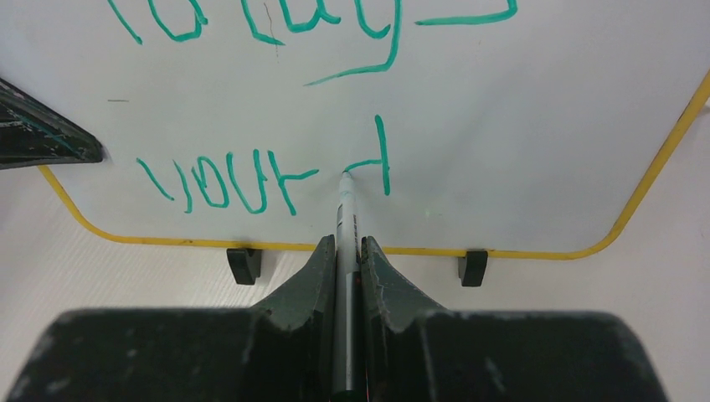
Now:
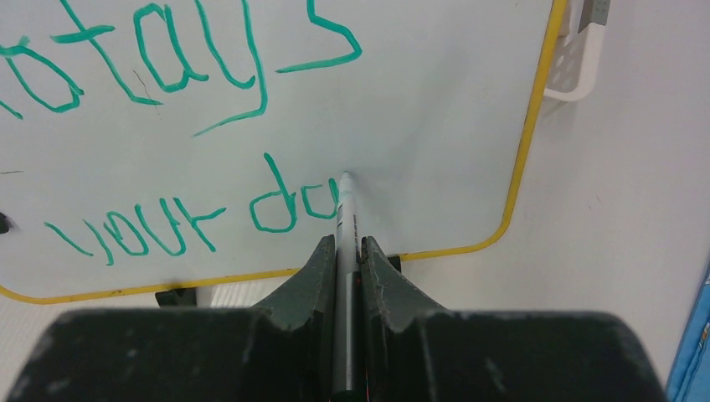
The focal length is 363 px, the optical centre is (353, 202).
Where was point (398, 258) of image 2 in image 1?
[485, 253]
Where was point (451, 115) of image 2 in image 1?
[594, 100]
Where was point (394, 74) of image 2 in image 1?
[546, 42]
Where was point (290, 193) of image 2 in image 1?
[390, 164]
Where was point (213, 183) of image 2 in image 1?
[313, 141]
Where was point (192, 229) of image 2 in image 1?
[277, 188]
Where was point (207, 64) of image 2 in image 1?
[343, 5]
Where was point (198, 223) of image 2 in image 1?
[286, 182]
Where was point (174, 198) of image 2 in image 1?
[268, 152]
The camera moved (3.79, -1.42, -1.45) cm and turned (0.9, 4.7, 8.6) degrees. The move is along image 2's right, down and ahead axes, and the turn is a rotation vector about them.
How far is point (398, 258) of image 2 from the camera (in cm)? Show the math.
Match in image 1: (485, 253)
Lens distortion: small
Corrected for the turn = (485, 253) rotated by (-0.9, -4.7, -8.6) degrees = (459, 240)
Disparity in x = 459 - 398 = 61 px
Pixels from centre = 459 - 353 = 106 px
Depth = (focal length * move right - pixels from centre * move ahead) / disparity = (363 * 3.79 - 106 * (-1.45)) / 61 = (1375.77 - (-153.7)) / 61 = 1529.47 / 61 = 25.1 cm
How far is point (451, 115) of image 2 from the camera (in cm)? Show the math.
Match in image 1: (594, 100)
Lens distortion: small
Corrected for the turn = (594, 100) rotated by (-0.9, -4.7, -8.6) degrees = (536, 80)
Disparity in x = 536 - 451 = 85 px
Pixels from centre = 536 - 353 = 183 px
Depth = (focal length * move right - pixels from centre * move ahead) / disparity = (363 * 3.79 - 183 * (-1.45)) / 85 = (1375.77 - (-265.35)) / 85 = 1641.12 / 85 = 19.3 cm
